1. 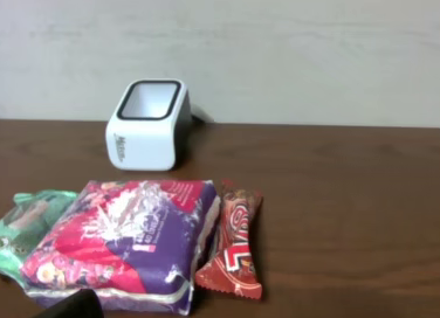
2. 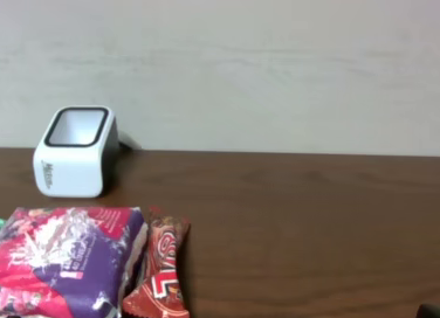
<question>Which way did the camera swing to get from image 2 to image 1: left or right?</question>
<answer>left</answer>
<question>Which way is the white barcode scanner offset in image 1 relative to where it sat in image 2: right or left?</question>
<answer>right</answer>
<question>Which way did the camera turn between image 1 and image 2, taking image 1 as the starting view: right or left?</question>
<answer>right</answer>
